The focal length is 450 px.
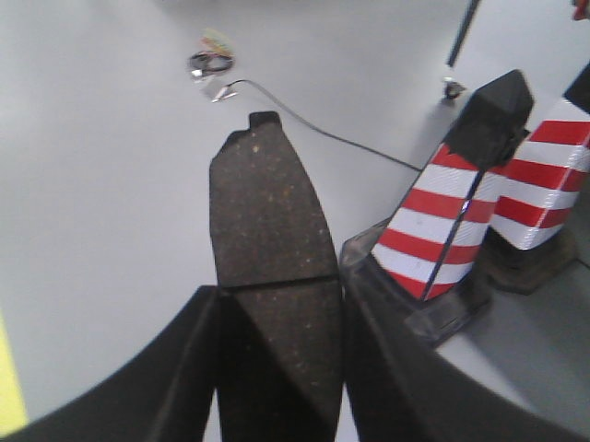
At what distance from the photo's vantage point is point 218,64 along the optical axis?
2015 mm

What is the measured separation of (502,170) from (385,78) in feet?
4.25

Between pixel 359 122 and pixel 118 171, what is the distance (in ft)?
3.08

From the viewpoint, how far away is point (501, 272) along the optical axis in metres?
1.26

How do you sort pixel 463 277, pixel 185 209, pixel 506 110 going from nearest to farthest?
pixel 506 110 < pixel 463 277 < pixel 185 209

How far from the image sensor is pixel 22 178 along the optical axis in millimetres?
1455

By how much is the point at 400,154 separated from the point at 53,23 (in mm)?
1720

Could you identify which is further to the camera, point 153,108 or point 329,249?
point 153,108

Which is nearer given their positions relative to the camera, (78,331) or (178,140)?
(78,331)

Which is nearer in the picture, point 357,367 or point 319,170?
point 357,367

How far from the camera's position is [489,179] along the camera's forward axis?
0.89 metres

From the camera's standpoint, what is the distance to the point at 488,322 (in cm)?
122.1

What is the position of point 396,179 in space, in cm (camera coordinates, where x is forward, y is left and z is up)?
(161.7, -40.2, 7.5)

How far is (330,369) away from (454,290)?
110.6cm

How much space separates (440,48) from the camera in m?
2.13

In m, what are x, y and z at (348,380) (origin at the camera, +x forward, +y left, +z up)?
(0.161, -0.023, -0.064)

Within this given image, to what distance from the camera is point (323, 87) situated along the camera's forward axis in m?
2.00

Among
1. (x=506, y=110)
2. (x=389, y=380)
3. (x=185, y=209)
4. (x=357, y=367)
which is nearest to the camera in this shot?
(x=389, y=380)

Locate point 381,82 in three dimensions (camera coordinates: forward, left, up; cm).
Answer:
(206.2, -44.0, 53.6)

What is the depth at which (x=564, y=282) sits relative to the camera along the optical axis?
51.10 inches

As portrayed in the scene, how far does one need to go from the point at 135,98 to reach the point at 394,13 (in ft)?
5.18

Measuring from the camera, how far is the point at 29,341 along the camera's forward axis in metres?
1.09

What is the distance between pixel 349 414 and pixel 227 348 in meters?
1.02
